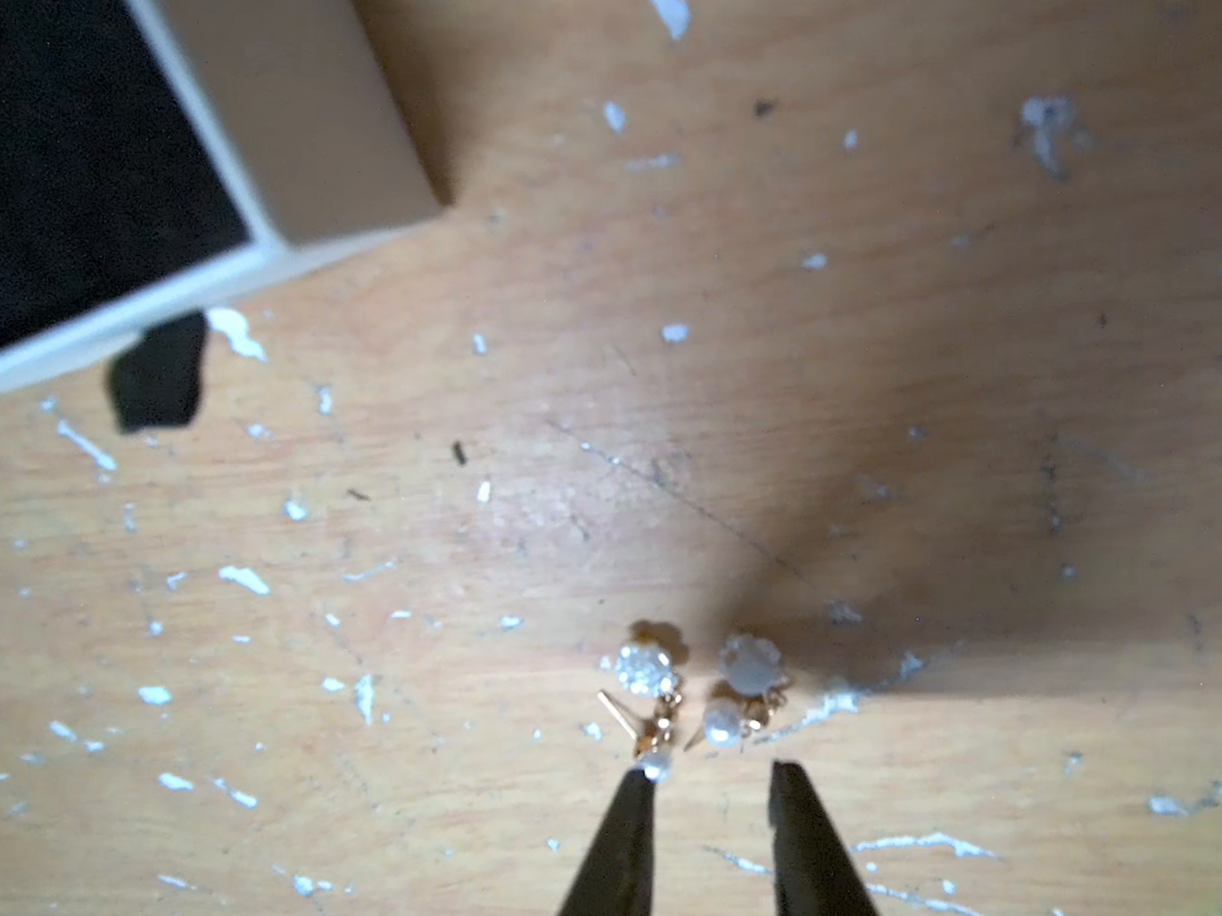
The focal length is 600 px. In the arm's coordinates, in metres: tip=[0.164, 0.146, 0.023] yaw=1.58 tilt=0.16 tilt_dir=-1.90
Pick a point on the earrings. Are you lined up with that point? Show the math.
Earrings: pixel (647, 669)
Where the gripper would land: (708, 720)
Gap right in the image ≈ -0.011 m
Gap up in the image ≈ 0.009 m
Image right, in the arm's axes = (cos(yaw), sin(yaw)) = (cos(1.58), sin(1.58)) = (-0.009, 1.000)
Image up, in the arm's axes = (-sin(yaw), cos(yaw)) = (-1.000, -0.009)
Move = gap right × image right + gap up × image up = -0.011 × (-0.009, 1.000) + 0.009 × (-1.000, -0.009) = (-0.009, -0.011) m
Goal = tip + move = (0.164, 0.146) + (-0.009, -0.011) = (0.155, 0.135) m
Length of the move = √((-0.009)² + (-0.011)²) = 0.014 m
Lined up (within 0.02 m)? 0.014 < 0.02, so yes
